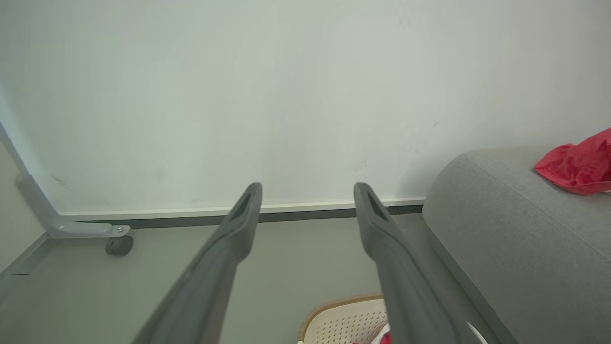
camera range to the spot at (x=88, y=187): 23.9 inches
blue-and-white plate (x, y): no blue-and-white plate in this image
